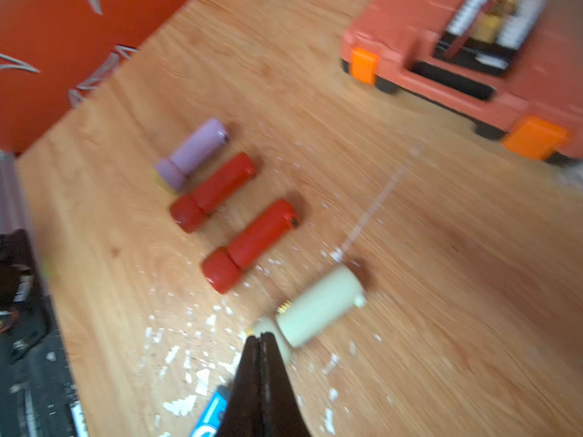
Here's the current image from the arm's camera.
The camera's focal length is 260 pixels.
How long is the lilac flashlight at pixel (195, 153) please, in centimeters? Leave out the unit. 11.2
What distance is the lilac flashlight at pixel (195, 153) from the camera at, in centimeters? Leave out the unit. 36.5
